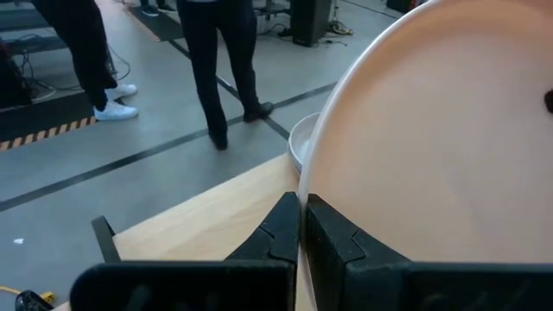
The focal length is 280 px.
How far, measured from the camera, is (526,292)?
0.036 m

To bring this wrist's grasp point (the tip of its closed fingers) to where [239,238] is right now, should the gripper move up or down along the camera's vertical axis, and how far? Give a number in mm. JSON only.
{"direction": "down", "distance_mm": 65}

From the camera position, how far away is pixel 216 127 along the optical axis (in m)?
1.840

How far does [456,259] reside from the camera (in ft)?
0.451

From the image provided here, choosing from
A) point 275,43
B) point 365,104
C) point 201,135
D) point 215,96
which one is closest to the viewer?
point 365,104

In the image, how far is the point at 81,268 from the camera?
4.154 ft

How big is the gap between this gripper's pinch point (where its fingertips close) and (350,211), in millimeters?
27

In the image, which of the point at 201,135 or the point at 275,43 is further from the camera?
the point at 275,43

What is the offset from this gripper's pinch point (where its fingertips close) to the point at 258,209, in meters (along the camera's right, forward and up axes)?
(-0.033, 0.214, -0.040)

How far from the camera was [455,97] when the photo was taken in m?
0.133

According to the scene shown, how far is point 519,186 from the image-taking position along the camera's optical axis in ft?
0.461

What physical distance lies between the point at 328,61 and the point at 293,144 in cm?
312.7

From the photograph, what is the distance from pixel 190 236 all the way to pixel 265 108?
2040 mm

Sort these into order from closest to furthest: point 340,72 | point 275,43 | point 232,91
point 232,91 → point 340,72 → point 275,43

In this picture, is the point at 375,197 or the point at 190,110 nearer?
the point at 375,197

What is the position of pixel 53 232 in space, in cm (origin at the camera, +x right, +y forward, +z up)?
(-113.1, 138.9, -37.6)

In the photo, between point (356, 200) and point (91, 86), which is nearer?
point (356, 200)

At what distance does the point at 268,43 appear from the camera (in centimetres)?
352.5

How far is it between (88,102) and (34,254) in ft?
4.551

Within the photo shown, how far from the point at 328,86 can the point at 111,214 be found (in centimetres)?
214.7

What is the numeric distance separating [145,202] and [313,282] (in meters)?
1.682

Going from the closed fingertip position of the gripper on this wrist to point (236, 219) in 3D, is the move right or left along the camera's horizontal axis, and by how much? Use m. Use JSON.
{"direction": "left", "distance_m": 0.057}

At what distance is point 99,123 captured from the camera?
6.784 ft

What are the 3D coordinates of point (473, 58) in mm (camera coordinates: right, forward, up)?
(93, 132, 47)

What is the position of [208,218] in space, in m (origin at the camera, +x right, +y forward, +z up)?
(-0.077, 0.309, -0.067)

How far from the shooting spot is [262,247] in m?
0.064

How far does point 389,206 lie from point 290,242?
0.266ft
